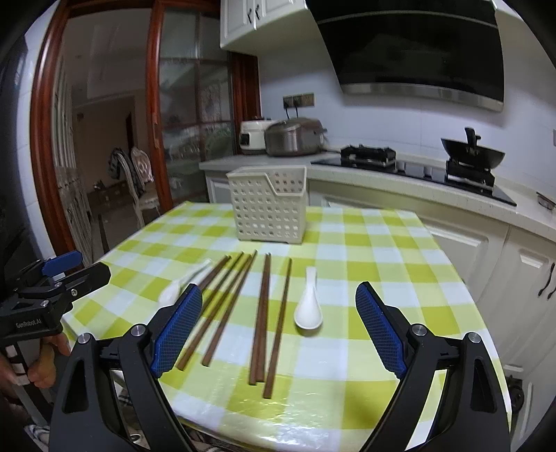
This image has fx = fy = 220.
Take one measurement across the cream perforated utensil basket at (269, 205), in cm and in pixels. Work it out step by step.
True size: about 16.7 cm
Edges: (267, 165), (268, 241)
Apparent size = sqrt((268 - 267)^2 + (241 - 165)^2) = 76 px
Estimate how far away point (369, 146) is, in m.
1.103
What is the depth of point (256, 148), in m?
1.255
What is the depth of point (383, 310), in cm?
9.0
